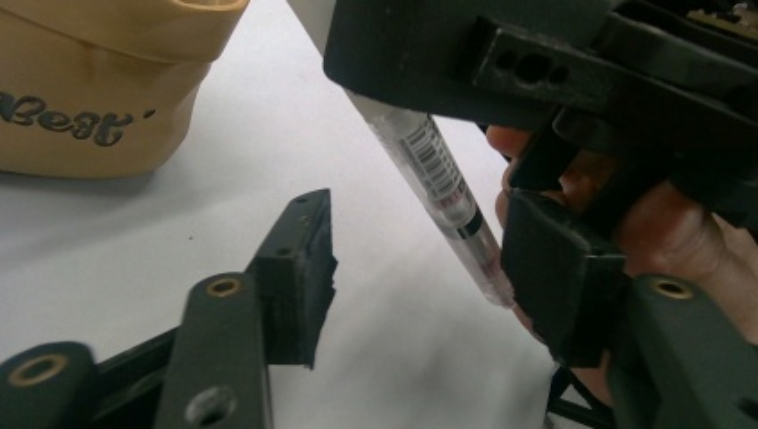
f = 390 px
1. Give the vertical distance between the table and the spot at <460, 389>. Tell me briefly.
It's 0 cm up.
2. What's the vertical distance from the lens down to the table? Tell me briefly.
It's 13 cm up.
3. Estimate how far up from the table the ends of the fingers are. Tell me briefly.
The drop is 7 cm.
